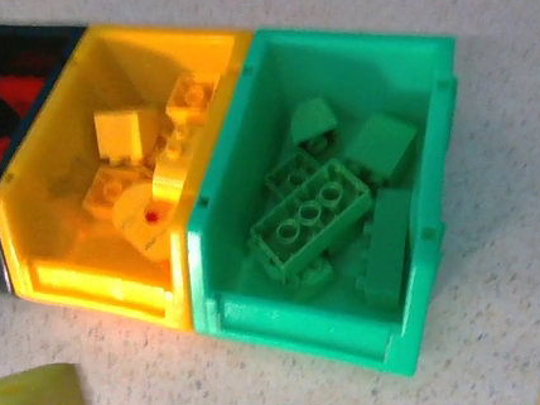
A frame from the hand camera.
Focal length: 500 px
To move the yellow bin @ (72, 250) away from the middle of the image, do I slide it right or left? Left.
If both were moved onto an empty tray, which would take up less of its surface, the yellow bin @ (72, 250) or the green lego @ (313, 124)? The green lego.
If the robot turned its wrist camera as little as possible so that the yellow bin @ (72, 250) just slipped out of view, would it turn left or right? Right.
